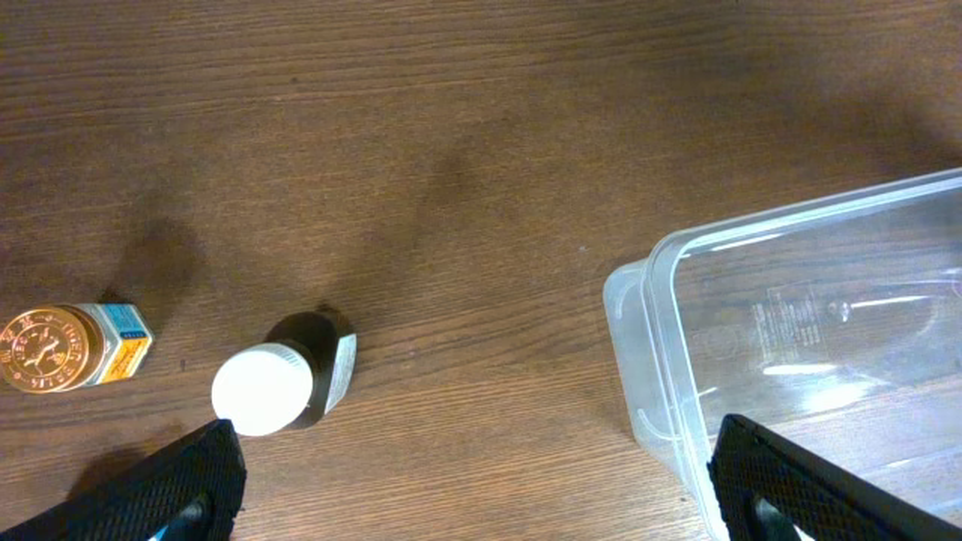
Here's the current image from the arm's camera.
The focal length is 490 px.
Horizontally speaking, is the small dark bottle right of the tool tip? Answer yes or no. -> No.
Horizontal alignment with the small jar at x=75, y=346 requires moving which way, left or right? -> In the photo, the small jar at x=75, y=346 is found to the left of the gripper.
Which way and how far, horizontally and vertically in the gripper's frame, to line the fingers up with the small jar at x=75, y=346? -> Aligning the claw with the small jar at x=75, y=346 in the end effector's frame takes 18.2 cm left and 5.3 cm down.
